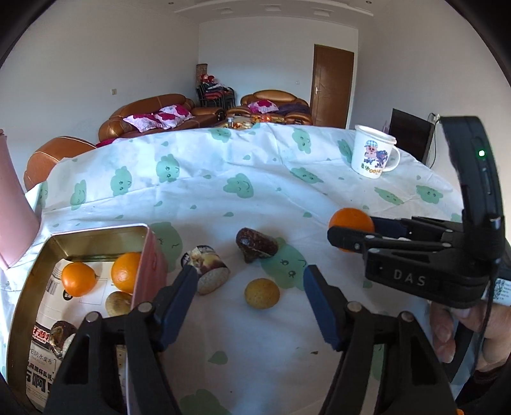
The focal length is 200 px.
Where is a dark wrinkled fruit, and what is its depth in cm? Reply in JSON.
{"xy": [254, 244], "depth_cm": 16.7}
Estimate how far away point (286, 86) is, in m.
3.403
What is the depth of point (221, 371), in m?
0.105
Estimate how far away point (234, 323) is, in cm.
13.7
